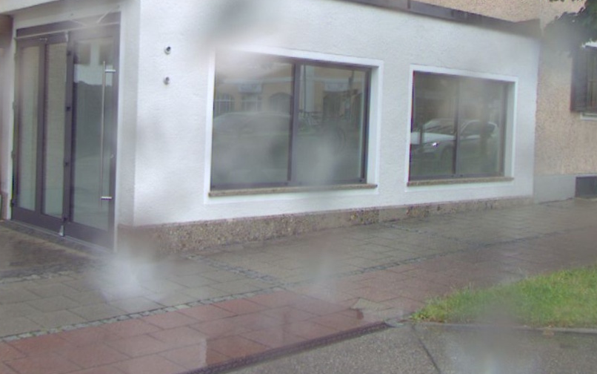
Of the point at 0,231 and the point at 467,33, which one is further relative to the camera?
the point at 467,33

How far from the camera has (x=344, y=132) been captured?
46.9 feet

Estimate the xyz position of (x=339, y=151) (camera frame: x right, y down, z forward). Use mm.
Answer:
(741, -664, 14256)

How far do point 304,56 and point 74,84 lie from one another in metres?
3.36

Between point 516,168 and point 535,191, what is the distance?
725 mm

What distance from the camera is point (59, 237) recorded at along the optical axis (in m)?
8.22

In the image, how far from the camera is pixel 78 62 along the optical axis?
10037 millimetres

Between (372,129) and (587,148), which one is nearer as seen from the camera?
(372,129)

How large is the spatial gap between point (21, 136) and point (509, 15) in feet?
29.1

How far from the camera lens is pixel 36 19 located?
874 cm

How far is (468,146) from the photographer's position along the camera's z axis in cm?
1403

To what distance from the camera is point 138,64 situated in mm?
7221

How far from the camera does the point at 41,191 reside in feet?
28.7

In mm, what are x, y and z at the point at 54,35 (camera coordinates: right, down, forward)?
(-2910, -1736, 8401)

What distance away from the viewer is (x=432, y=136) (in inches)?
571

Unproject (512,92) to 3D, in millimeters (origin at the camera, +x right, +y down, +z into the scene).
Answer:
(3477, -1533, 12948)

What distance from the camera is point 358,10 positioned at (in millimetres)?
9696

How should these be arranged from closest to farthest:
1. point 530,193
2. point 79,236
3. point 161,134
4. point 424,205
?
point 161,134, point 79,236, point 424,205, point 530,193

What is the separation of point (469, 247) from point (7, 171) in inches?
230

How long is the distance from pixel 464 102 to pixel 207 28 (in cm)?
543

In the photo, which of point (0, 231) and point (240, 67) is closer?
point (0, 231)

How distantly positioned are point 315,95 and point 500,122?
10.4 feet

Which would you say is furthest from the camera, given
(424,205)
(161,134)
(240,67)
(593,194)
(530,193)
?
(593,194)
